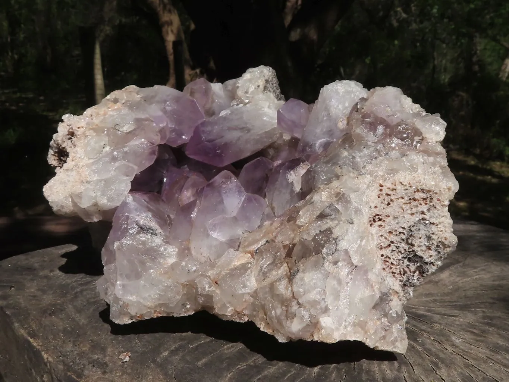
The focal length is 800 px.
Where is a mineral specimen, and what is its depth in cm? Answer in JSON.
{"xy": [260, 203], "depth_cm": 39.8}
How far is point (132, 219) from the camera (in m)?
0.395
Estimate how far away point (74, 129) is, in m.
0.409
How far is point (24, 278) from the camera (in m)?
0.449
